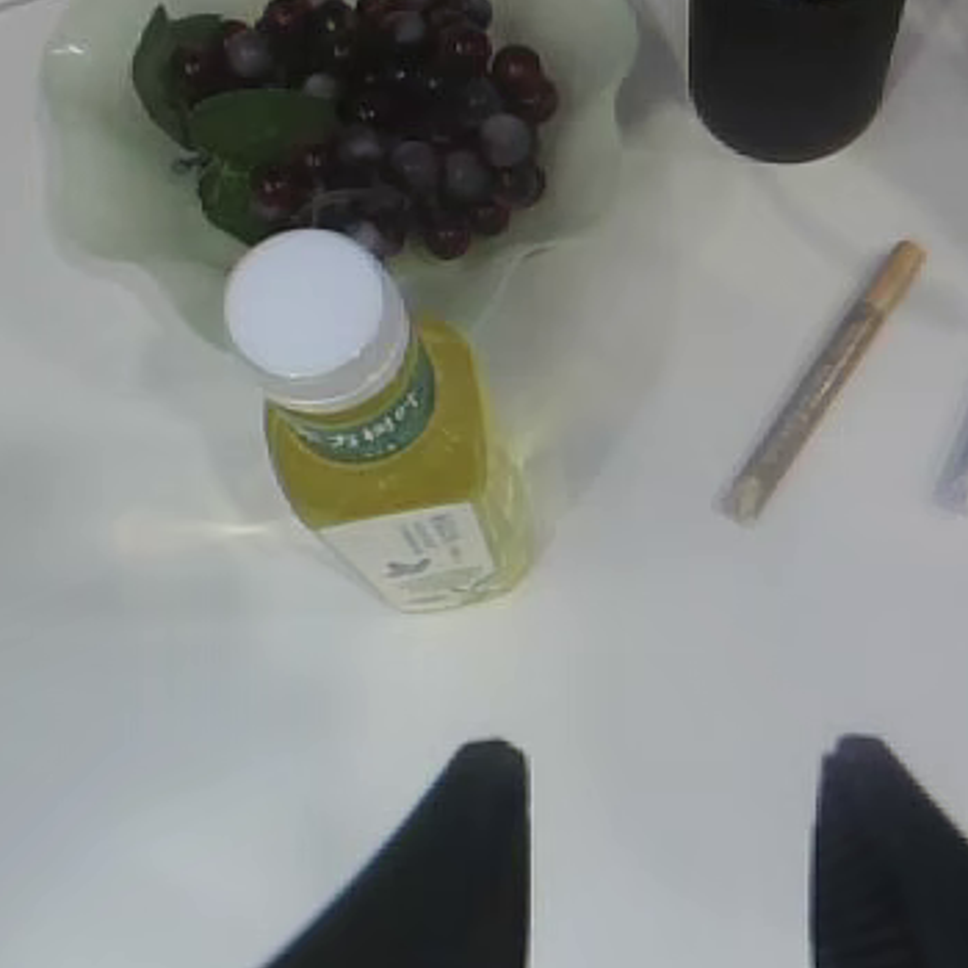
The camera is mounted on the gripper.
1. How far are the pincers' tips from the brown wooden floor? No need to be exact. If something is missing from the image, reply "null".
null
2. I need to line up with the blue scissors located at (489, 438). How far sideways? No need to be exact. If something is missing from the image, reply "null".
null
